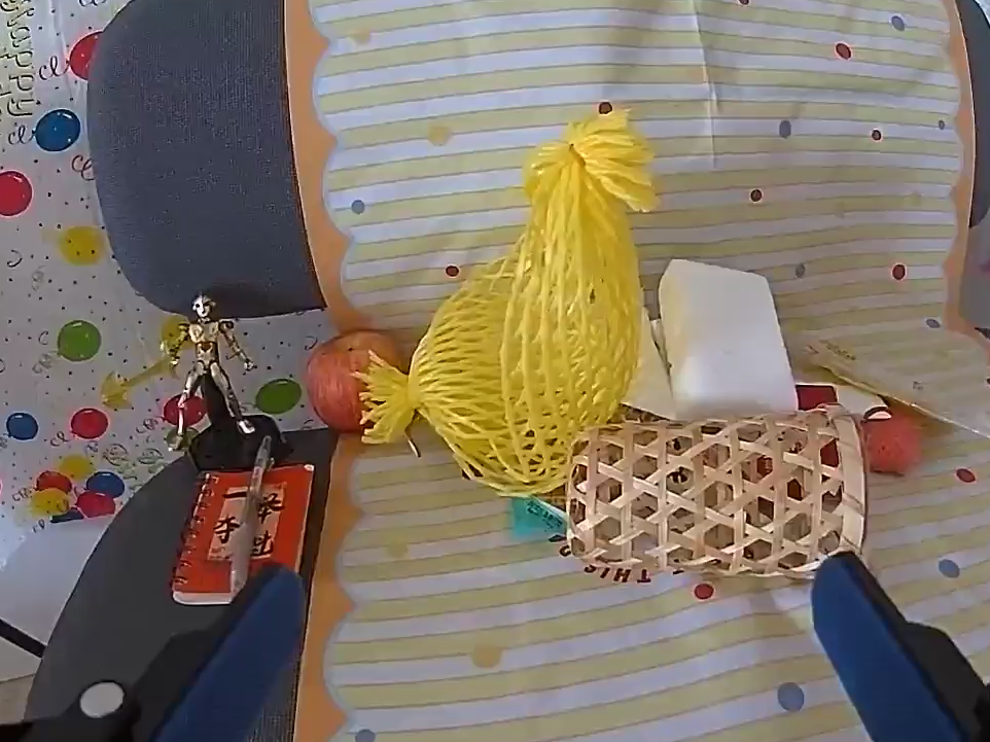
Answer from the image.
Toward the woven bamboo basket at [727, 495], does the white foam block at [721, 332] need to move up or down in the image?
(A) up (B) down
(B)
With the gripper camera view in mind, would the woven bamboo basket at [727, 495] be narrower than 3cm?
(A) Yes (B) No
(B)
Please say which way the woven bamboo basket at [727, 495] must be moved horizontally for it to be centred in this photo.
(A) left (B) right
(A)
